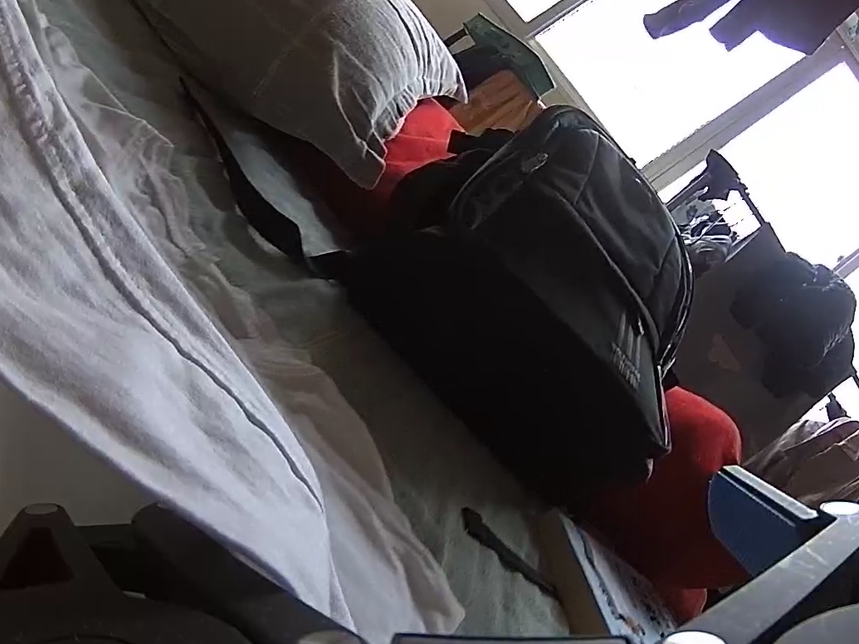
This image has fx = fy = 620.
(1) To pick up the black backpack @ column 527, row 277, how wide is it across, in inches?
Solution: approx. 12.2 in
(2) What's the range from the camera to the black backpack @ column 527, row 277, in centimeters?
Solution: approx. 47.4 cm
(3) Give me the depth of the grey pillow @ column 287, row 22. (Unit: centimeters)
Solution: approx. 52.8 cm
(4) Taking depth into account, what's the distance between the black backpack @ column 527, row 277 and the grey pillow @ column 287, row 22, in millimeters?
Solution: approx. 353 mm
